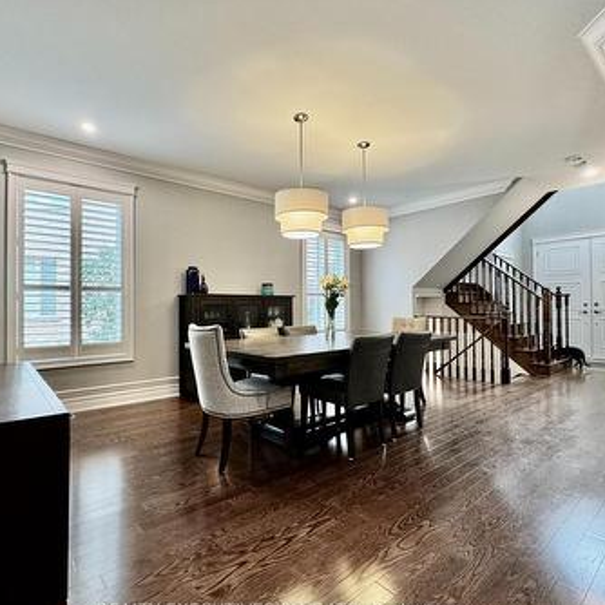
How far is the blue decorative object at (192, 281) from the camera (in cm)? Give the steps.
Edge pixels: (192, 265), (192, 294)
True span ≈ 35.5 cm
Apparent span = 294 - 265 = 29 px
Focal length ≈ 380 px
Depth = focal length * true span / apparent span = 380 * 35.5 / 29 = 465.2 cm
